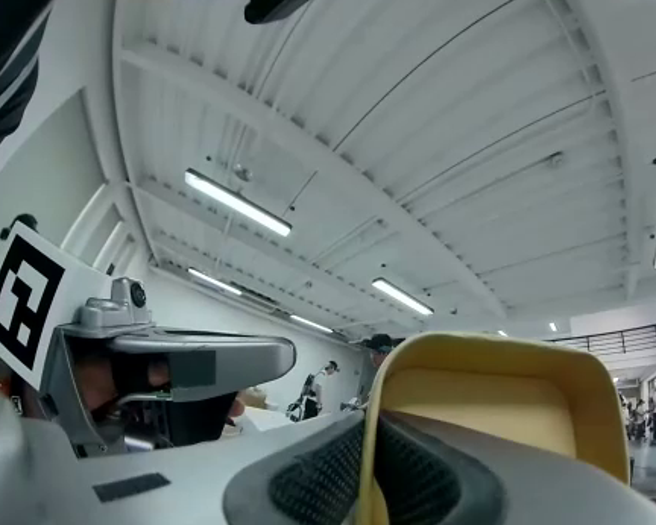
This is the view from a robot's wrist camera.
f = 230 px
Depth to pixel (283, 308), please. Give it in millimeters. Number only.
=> 5874
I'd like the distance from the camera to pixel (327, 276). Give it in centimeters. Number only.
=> 430.9
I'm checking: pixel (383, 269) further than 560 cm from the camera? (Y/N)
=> N
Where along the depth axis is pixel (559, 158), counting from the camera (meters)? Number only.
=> 1.287
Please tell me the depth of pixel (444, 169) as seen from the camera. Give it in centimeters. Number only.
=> 189.6
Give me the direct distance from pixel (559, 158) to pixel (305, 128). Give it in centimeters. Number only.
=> 223.1
